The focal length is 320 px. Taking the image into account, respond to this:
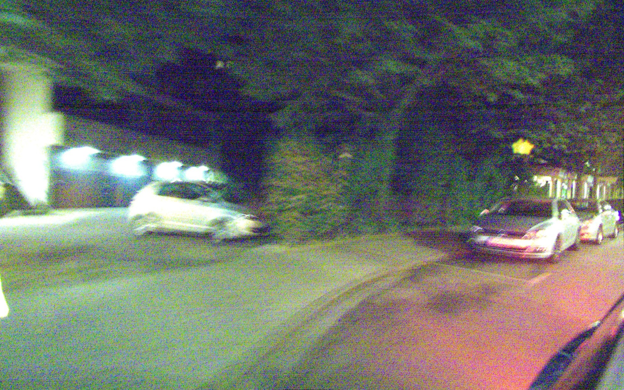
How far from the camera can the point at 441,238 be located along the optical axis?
9.51 meters

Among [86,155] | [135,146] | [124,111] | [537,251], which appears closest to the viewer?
[537,251]

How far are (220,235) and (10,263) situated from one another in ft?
13.2

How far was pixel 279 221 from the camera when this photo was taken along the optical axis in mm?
7522

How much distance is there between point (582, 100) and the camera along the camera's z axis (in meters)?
12.3

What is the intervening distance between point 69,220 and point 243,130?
11789 millimetres

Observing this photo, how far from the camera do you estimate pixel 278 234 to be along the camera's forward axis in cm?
765

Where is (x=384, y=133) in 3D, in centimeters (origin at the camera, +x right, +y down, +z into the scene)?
(246, -176, 1027)

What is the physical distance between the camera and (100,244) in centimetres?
759

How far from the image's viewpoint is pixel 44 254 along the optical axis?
6480 millimetres

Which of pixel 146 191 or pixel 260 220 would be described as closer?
pixel 260 220

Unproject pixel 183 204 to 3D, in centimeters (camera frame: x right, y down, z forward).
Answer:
(-336, 35, 873)

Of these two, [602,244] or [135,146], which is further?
[135,146]

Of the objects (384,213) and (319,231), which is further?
(384,213)

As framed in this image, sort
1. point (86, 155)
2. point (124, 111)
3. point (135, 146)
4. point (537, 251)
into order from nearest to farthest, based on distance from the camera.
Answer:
point (537, 251)
point (86, 155)
point (135, 146)
point (124, 111)

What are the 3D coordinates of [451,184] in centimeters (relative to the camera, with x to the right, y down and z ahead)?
(566, -25, 1268)

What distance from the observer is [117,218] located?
39.0ft

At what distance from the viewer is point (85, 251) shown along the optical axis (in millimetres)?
6844

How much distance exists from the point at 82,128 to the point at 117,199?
3721mm

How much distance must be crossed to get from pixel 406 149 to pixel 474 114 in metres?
5.98

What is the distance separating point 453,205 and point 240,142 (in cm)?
1256

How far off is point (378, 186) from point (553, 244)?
4345 mm

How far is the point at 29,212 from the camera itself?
1155 cm
